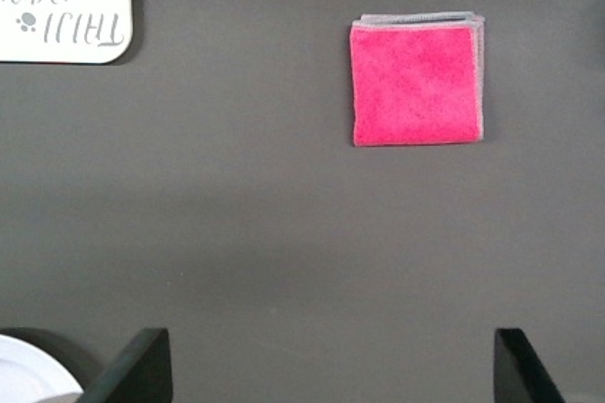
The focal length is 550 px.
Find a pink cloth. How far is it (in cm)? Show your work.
Location: (418, 72)
Edge pixels: (353, 81), (482, 79)
Apparent size = √((482 − 353)² + (81 − 79)²) = 129 px
True size ≈ 11.9 cm
Distance from the camera = focal length × true size ÷ apparent size = 550 × 11.9 ÷ 129 = 50.7 cm
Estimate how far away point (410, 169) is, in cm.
54.4
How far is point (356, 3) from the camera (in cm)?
52.1
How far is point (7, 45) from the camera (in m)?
0.539
